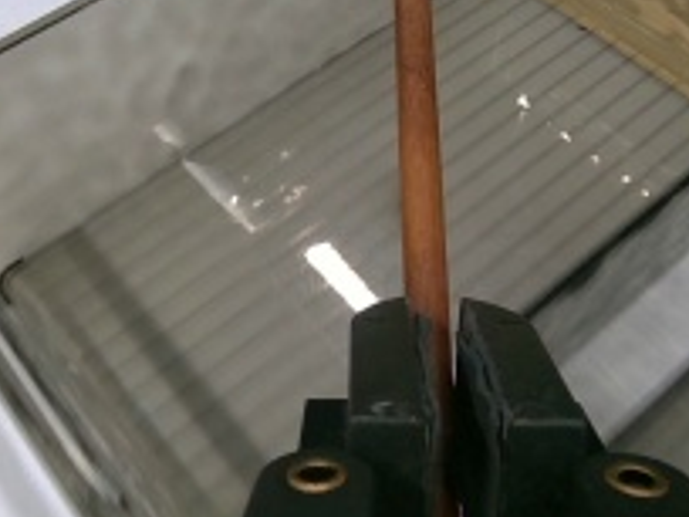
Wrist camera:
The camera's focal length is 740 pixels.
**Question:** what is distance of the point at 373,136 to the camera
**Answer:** The depth is 0.278 m.

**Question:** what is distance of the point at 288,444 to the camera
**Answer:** The depth is 0.218 m.

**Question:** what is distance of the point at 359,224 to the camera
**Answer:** The depth is 0.258 m.

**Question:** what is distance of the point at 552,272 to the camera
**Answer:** The depth is 0.243 m.

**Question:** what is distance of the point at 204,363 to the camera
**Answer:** The depth is 0.235 m.

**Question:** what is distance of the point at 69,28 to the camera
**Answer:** The depth is 0.217 m.

